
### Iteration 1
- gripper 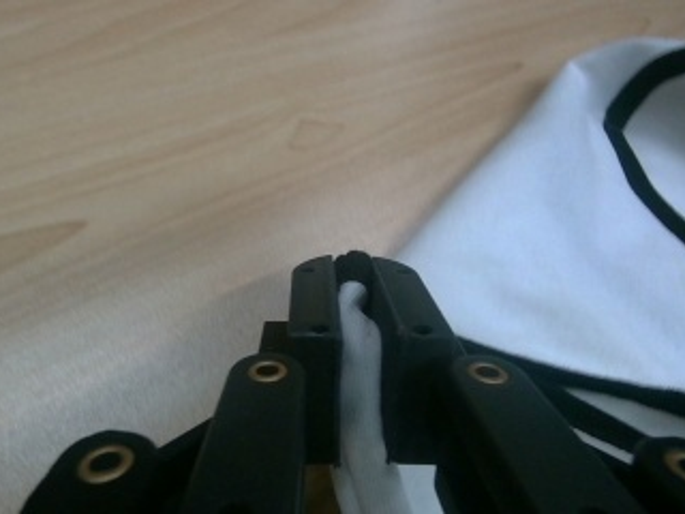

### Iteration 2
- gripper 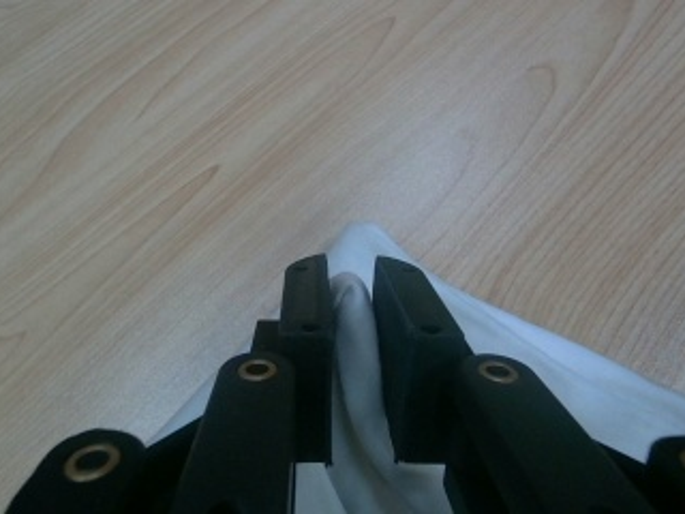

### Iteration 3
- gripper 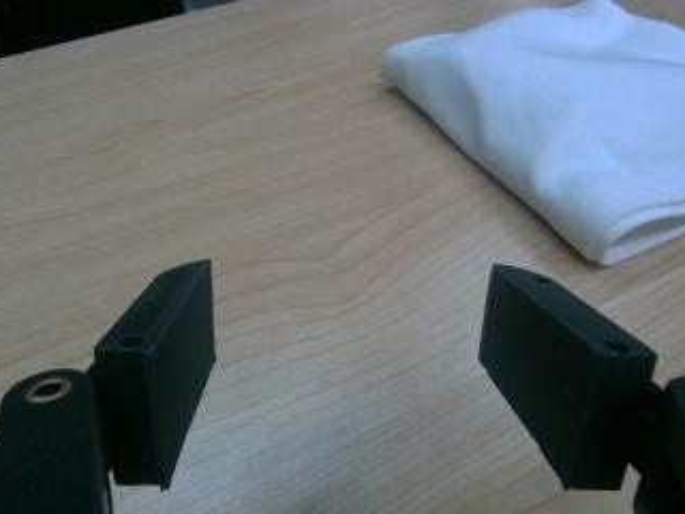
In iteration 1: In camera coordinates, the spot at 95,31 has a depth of 15cm.
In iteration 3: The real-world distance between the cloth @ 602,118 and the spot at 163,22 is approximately 38cm.
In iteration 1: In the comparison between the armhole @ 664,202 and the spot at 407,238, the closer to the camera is the spot at 407,238.
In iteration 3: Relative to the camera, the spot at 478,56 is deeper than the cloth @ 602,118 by 3cm.
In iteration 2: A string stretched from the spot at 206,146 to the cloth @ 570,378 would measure 15cm.
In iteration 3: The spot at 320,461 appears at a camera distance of 14cm.
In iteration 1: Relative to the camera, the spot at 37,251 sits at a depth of 11cm.
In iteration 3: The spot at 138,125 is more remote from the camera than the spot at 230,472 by 15cm.
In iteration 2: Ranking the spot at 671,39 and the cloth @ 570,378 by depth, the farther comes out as the spot at 671,39.
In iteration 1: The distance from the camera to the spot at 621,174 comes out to 17cm.
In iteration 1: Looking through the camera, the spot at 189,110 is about 14cm away.
